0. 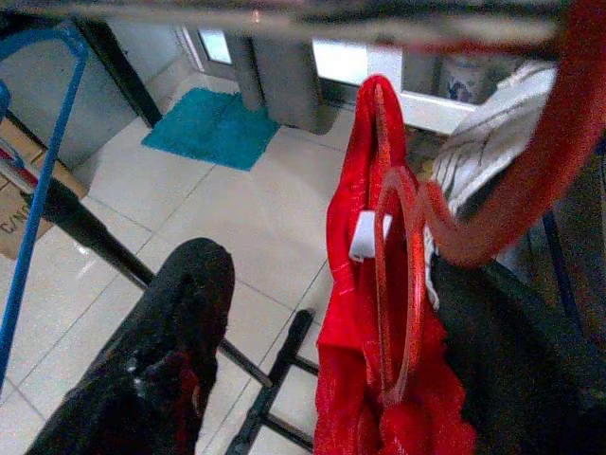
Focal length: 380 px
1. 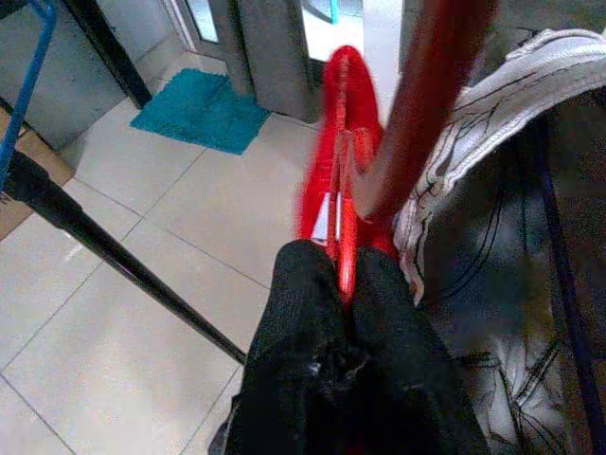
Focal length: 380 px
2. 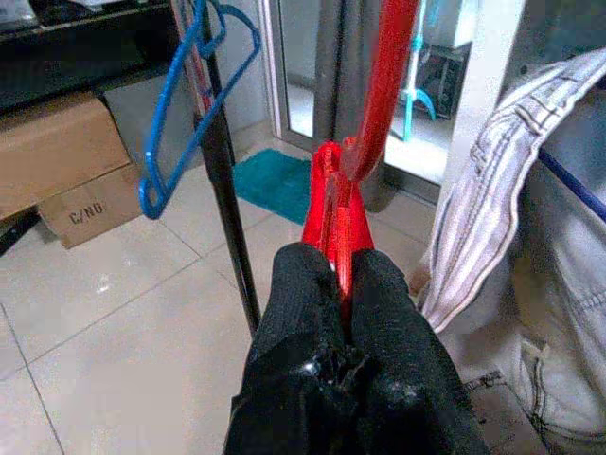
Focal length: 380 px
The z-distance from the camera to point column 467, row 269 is 232 mm.
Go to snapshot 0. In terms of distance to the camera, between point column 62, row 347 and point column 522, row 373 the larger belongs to point column 62, row 347.
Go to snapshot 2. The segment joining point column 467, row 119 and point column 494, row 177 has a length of 523 mm.
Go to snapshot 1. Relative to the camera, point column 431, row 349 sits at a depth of 62 mm.
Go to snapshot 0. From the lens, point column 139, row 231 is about 1183 mm away.
